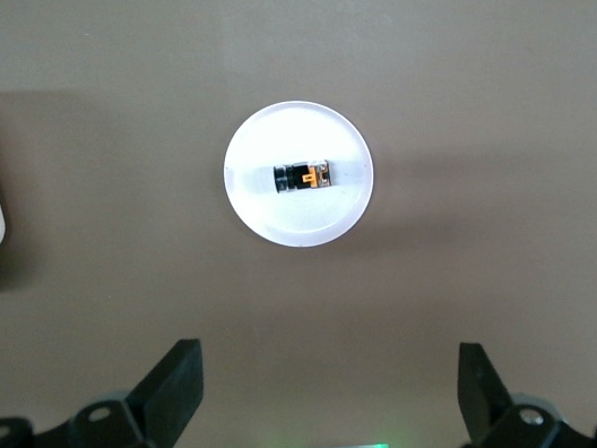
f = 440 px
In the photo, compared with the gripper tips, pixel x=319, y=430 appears lower.
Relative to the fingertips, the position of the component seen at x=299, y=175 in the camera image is higher.
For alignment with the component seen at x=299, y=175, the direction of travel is left.
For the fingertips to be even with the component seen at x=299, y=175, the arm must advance 14.4 in.
